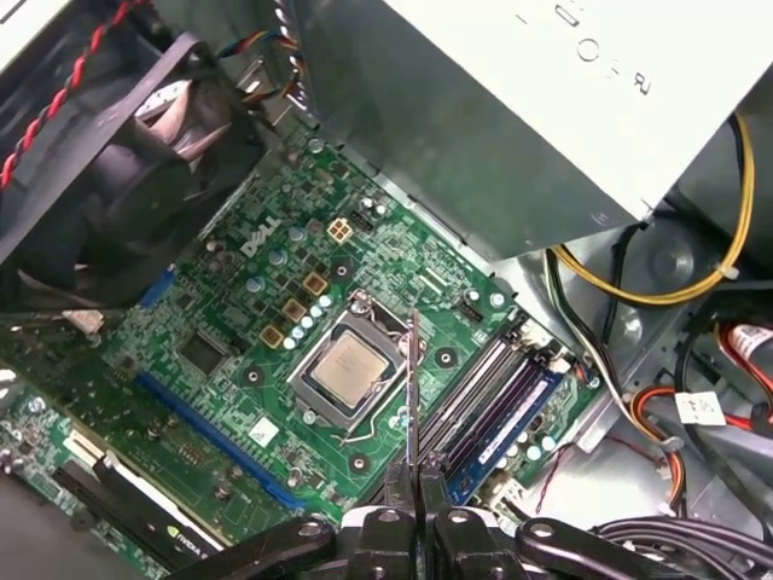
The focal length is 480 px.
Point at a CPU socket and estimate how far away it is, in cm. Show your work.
Pixel: (355, 363)
Edges: (315, 413), (395, 318)
Size in the image = sqrt((395 - 315)^2 + (413 - 318)^2) = 124 px
Physical size: about 6.7 cm
Depth = focal length * physical size / size in the image = 480 * 6.7 / 124 = 25.9 cm
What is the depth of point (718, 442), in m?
0.200
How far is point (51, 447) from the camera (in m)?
0.254
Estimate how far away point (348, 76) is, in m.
0.188
